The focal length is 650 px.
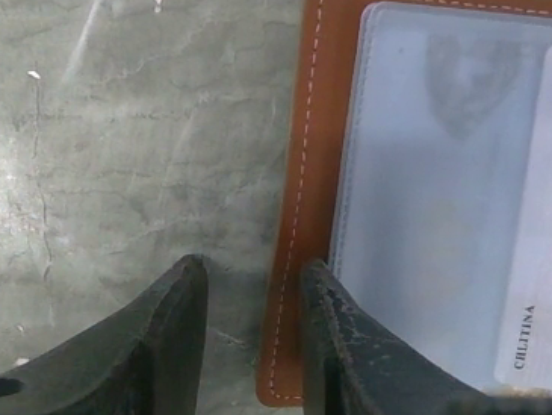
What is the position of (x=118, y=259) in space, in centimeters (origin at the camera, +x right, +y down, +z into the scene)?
(-3.6, 1.2, 15.0)

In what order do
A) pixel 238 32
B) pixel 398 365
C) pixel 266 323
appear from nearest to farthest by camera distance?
pixel 398 365 → pixel 238 32 → pixel 266 323

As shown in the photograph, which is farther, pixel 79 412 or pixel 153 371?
pixel 153 371

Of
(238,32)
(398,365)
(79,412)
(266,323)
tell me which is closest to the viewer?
(79,412)

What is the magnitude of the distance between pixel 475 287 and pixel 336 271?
0.03 meters

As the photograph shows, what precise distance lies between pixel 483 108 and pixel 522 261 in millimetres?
38

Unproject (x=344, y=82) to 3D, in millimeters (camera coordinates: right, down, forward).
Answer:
(15, -27, 141)

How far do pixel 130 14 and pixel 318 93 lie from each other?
1.68 inches

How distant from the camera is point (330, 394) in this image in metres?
0.07

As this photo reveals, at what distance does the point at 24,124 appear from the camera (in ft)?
0.45

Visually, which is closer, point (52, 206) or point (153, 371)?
point (153, 371)

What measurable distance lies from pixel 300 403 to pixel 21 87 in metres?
0.10

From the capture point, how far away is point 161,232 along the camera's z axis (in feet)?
0.49

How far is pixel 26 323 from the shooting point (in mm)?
152

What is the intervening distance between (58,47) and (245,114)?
4.1 centimetres

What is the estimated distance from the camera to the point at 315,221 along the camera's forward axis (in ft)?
0.49

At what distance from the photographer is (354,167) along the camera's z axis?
14.6cm

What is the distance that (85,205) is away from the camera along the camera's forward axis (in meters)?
0.14

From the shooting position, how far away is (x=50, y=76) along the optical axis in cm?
13.4

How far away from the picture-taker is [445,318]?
156mm

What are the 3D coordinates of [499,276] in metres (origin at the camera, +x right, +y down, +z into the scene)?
(0.053, 0.016, 0.155)

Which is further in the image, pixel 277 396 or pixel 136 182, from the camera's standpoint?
pixel 277 396

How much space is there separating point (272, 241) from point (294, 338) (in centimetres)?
2.6
